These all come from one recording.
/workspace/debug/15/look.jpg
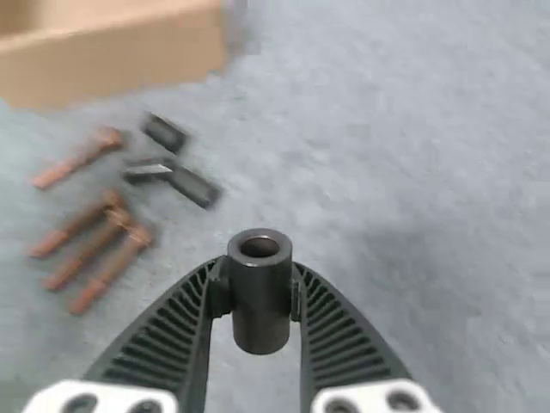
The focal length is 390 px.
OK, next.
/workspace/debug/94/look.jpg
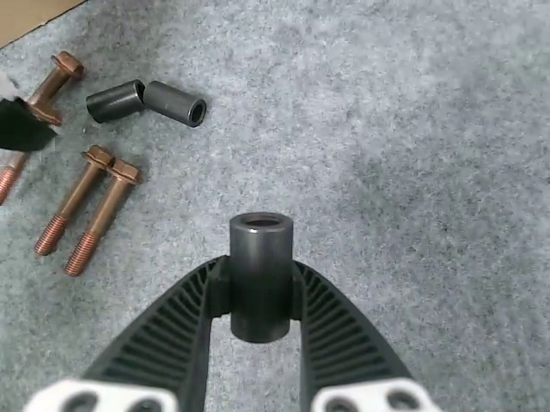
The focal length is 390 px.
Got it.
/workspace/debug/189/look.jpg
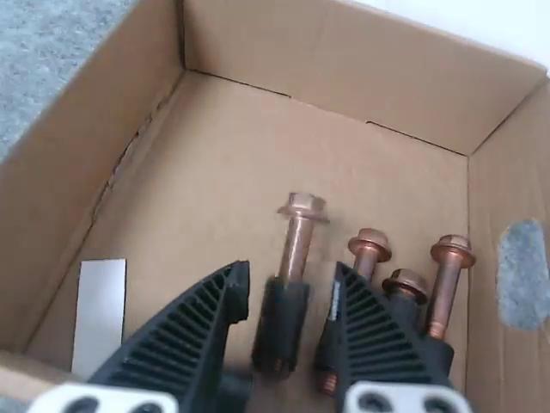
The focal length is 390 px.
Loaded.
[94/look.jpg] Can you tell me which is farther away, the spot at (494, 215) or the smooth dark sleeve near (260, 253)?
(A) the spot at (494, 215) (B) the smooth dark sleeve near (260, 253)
(A) the spot at (494, 215)
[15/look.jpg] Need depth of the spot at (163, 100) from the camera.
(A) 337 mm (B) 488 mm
(A) 337 mm
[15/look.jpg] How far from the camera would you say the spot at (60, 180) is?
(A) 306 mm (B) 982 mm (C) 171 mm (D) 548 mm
(A) 306 mm
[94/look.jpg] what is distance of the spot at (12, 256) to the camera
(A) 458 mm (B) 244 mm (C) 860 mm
(B) 244 mm
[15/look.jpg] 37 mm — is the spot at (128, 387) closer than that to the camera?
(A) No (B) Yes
(A) No
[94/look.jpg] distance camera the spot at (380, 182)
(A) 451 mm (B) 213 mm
(B) 213 mm
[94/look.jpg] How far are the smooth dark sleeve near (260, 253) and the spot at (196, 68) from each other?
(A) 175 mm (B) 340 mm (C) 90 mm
(A) 175 mm
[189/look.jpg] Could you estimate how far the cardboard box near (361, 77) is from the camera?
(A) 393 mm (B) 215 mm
(B) 215 mm
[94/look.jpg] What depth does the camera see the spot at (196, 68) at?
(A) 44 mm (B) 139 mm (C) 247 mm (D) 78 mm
(C) 247 mm
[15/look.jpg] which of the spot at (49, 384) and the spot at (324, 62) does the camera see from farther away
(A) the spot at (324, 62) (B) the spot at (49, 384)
(A) the spot at (324, 62)
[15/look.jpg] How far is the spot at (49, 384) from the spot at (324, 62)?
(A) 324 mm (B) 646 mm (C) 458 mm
(A) 324 mm
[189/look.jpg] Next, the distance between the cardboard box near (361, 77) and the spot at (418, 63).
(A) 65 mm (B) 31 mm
(B) 31 mm
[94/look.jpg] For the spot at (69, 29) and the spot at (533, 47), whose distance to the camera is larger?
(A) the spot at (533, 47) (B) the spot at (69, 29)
(B) the spot at (69, 29)
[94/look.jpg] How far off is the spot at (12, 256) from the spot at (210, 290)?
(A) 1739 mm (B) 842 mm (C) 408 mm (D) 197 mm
(D) 197 mm
